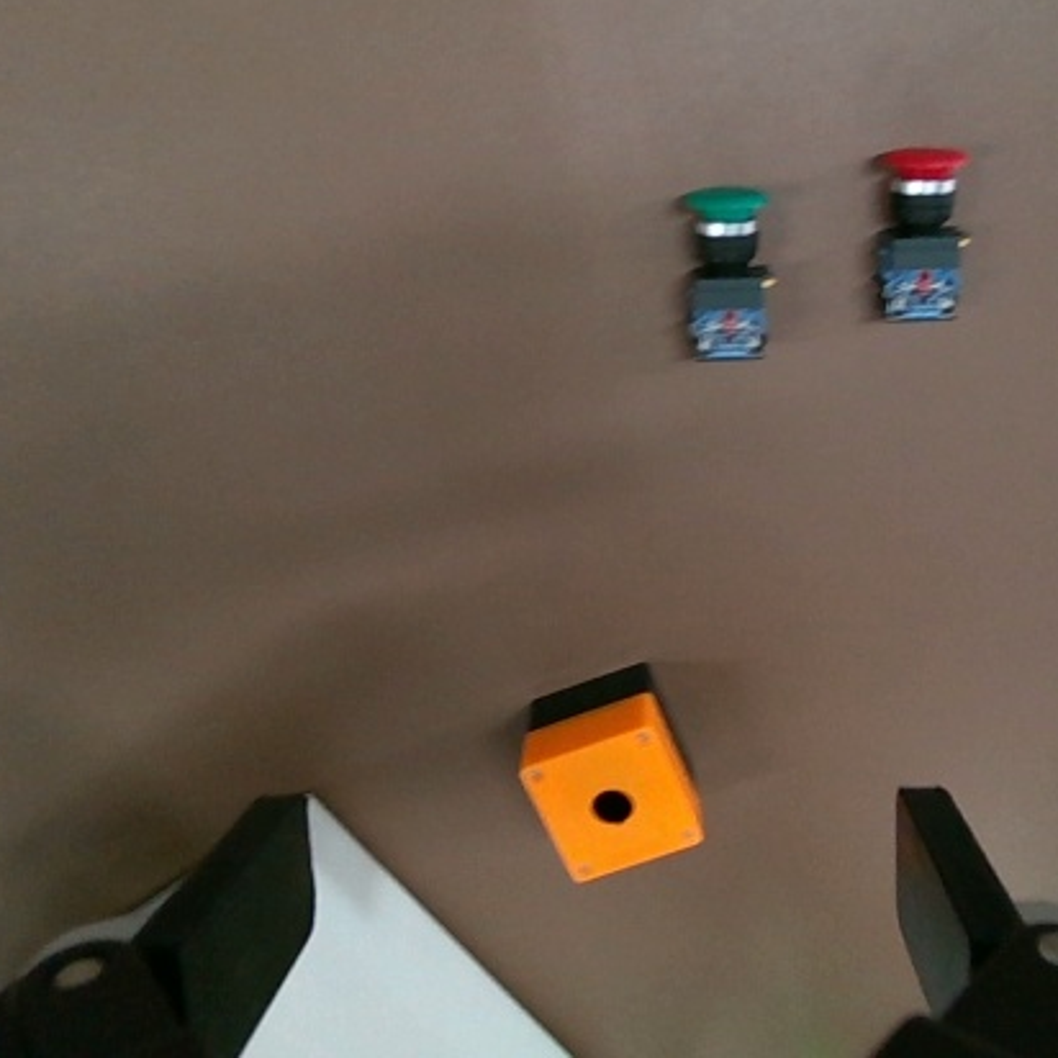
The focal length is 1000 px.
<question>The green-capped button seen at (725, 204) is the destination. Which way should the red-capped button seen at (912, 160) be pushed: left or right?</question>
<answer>left</answer>
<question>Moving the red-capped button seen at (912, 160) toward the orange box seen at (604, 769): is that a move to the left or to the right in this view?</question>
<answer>left</answer>
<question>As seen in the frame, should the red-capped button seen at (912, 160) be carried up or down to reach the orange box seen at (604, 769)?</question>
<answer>down</answer>
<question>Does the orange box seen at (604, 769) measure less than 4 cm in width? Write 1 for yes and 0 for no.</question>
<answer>0</answer>
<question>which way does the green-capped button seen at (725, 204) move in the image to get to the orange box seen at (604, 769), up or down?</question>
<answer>down</answer>
